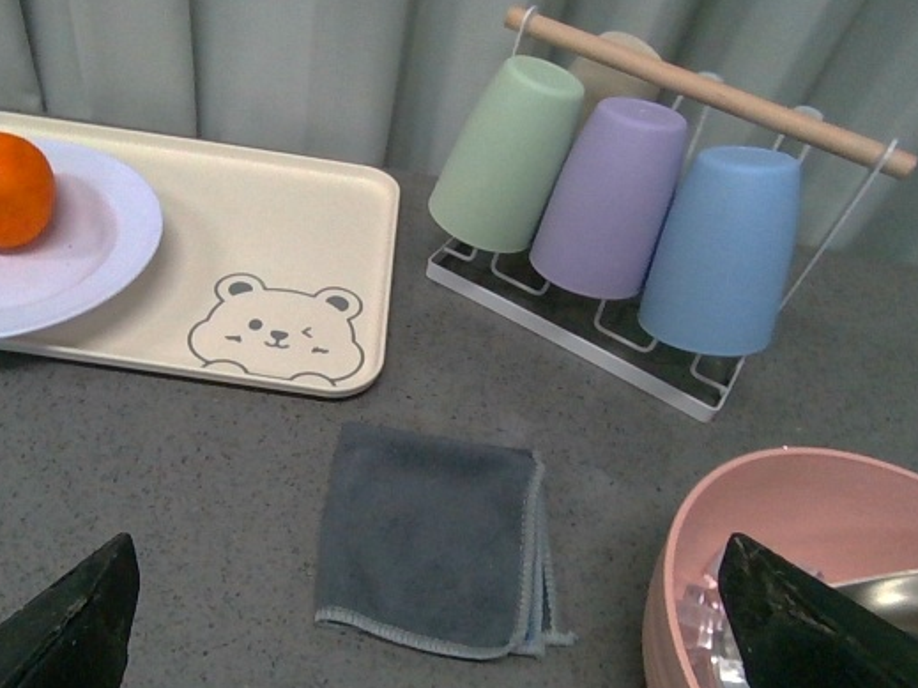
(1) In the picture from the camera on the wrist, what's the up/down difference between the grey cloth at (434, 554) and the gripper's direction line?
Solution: down 7.4 in
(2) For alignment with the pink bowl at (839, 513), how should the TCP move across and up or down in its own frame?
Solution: right 9.0 in; down 6.1 in
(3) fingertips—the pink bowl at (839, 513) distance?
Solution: 13.3 in
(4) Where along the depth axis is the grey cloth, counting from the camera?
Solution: 14.6 in
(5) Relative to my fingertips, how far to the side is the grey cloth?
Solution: right 1.2 in
